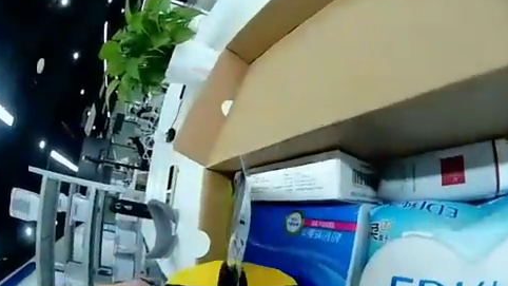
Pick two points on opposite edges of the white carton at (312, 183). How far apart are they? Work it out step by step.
Actual size ≈ 2.7 cm
Opposite edges: (312, 155), (312, 201)
Size in the image = 201 - 155 = 46 px
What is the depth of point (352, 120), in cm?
8.3
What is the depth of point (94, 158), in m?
2.266
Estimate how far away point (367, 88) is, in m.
0.076
